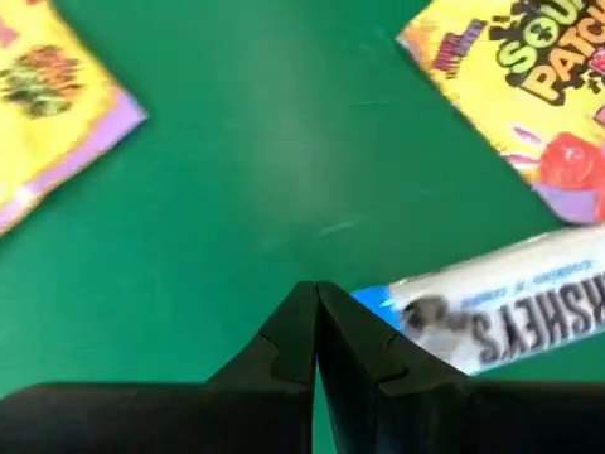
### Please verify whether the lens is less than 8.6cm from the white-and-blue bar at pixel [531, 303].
no

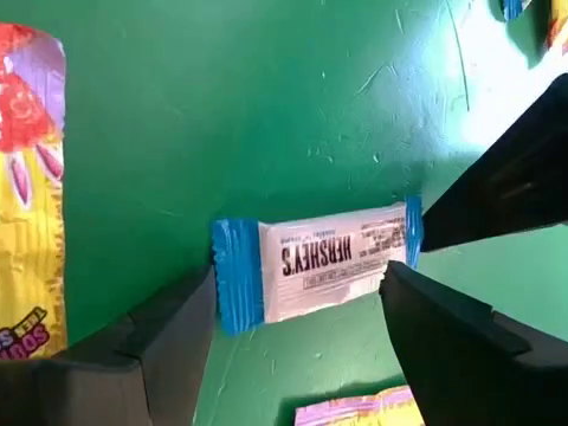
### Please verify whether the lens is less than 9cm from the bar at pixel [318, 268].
no

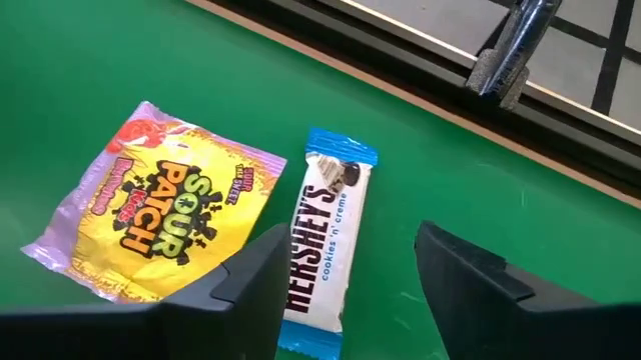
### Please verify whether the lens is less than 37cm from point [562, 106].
yes

